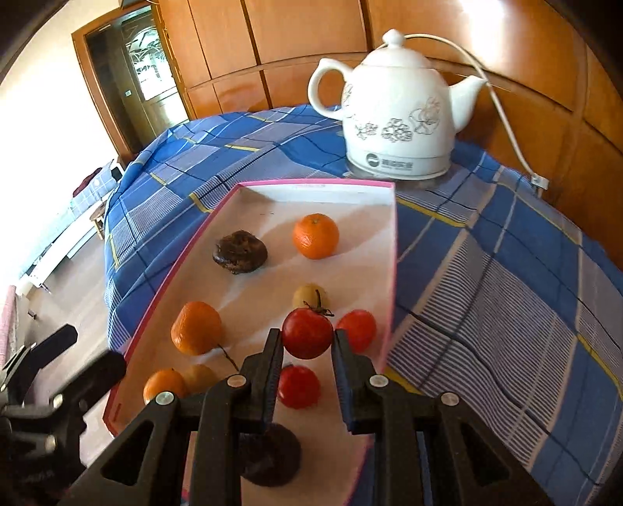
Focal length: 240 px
more distant of the tomato located at (308,333) / the tray located at (391,249) ... The tray.
the spot at pixel (358,331) camera depth ... 143 mm.
depth at the spot at pixel (419,405) ... 68 mm.
the spot at pixel (241,109) vs the spot at pixel (413,163) farther ... The spot at pixel (241,109).
spatial distance the tomato located at (308,333) to the tray located at (391,249) ... 104 mm.
